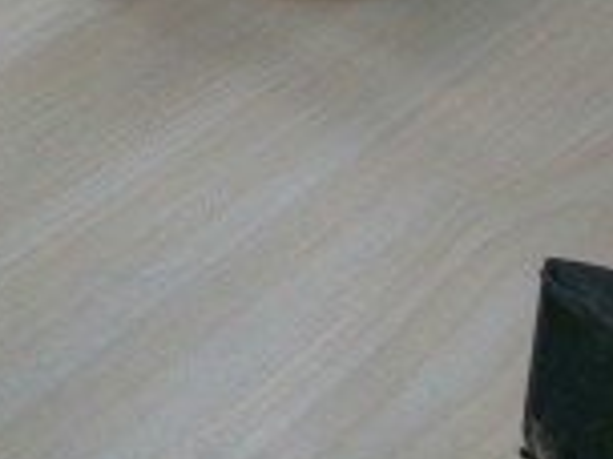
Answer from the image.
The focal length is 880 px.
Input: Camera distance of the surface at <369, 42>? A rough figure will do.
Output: About 23 centimeters
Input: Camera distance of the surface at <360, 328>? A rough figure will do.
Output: About 17 centimeters
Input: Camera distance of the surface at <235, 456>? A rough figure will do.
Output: About 15 centimeters
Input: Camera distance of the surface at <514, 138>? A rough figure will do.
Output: About 21 centimeters
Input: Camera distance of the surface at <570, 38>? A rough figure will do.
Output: About 25 centimeters
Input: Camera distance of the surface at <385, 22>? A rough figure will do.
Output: About 24 centimeters
